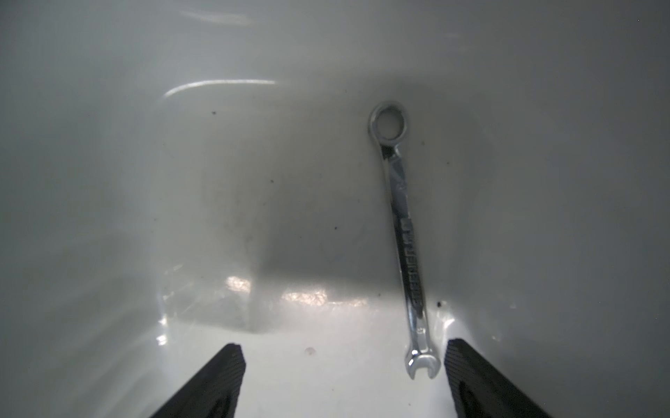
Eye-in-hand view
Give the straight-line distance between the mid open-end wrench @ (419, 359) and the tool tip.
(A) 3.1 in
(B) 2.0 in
(B) 2.0 in
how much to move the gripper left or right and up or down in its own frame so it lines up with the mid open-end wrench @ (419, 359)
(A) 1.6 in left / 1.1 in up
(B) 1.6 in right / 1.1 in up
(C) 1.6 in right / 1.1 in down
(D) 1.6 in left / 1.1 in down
(C) 1.6 in right / 1.1 in down
